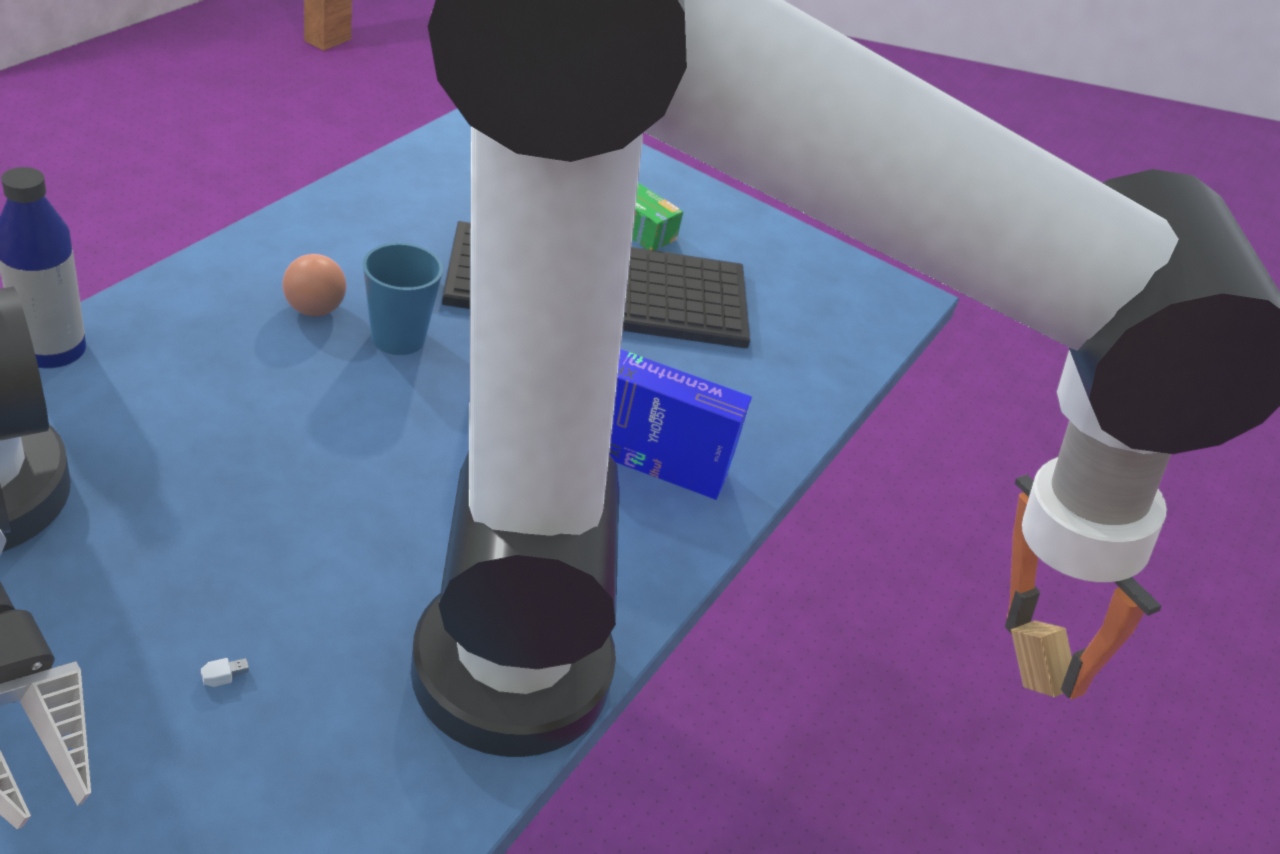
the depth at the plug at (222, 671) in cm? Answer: 87.0 cm
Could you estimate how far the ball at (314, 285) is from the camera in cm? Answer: 114.0 cm
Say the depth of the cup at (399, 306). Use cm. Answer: 111.3 cm
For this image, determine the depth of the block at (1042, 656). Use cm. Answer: 88.9 cm
